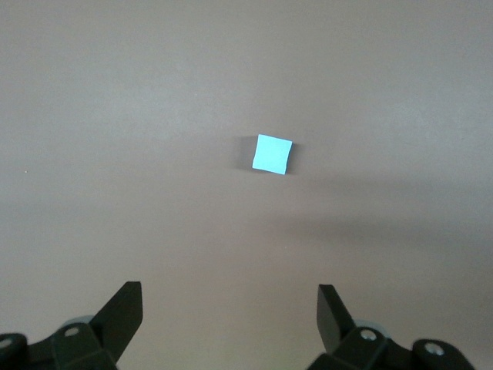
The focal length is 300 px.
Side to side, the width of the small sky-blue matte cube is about 0.057 m.
